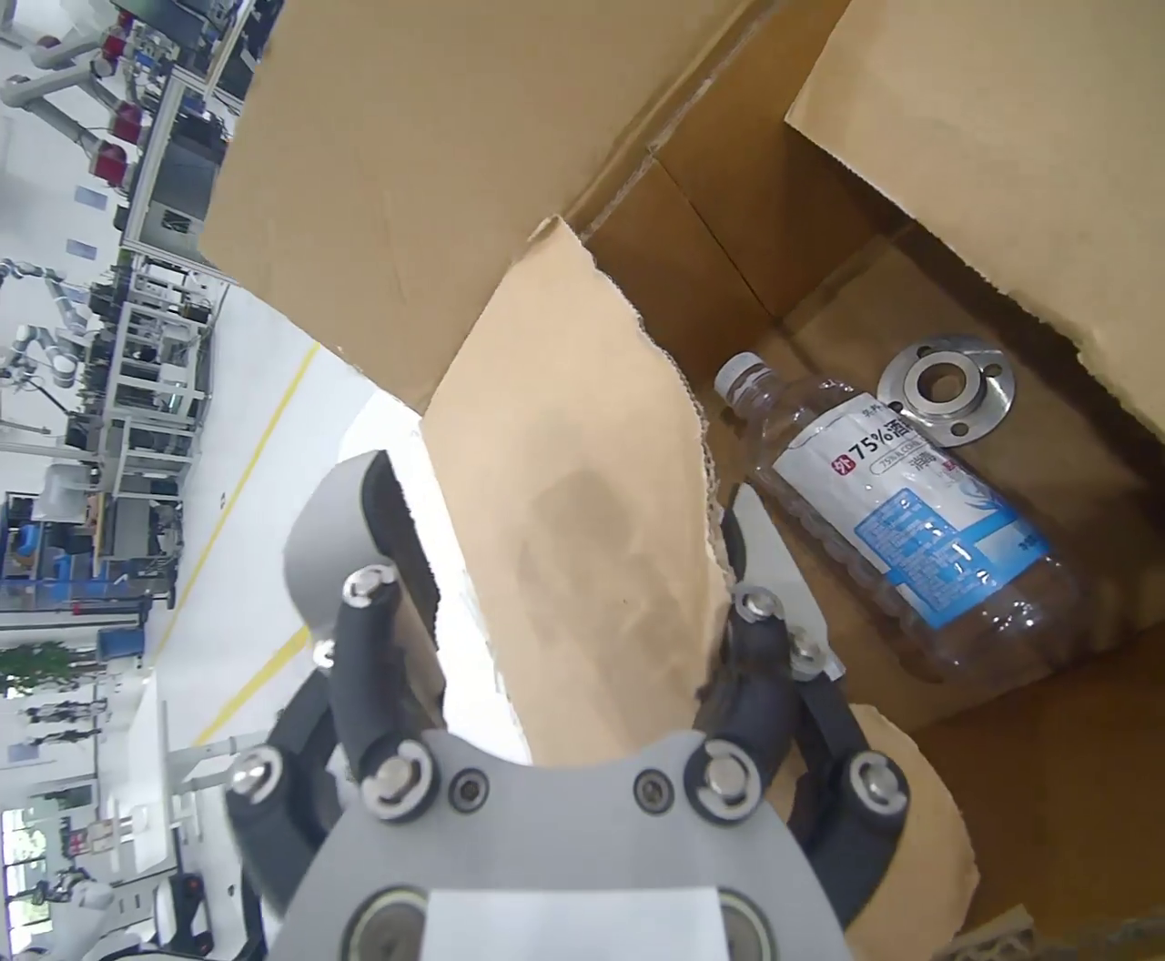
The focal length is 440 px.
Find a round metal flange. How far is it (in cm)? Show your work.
Position in the image: (952, 421)
Opposite edges: (906, 349), (999, 421)
Apparent span = √((999 - 906)² + (421 - 349)²) = 118 px
True span ≈ 5.7 cm
Distance = focal length · true span / apparent span = 440 · 5.7 / 118 = 21.3 cm
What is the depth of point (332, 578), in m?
0.090
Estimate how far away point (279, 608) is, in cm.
228.1
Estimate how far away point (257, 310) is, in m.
3.136
